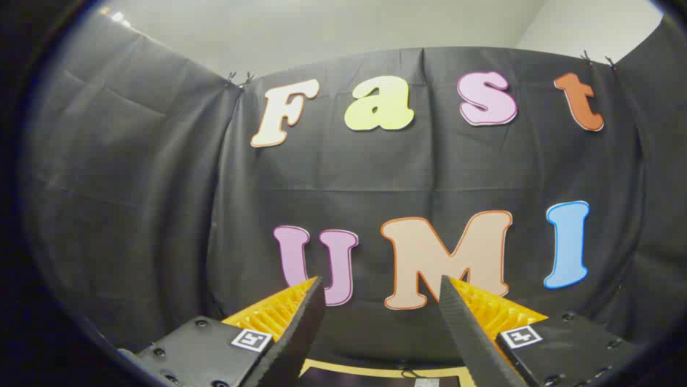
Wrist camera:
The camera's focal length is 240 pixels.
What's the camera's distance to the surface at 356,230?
70.4 cm.

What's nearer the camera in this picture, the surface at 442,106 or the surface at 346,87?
The surface at 442,106.

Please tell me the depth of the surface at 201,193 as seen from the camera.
84.0 cm.

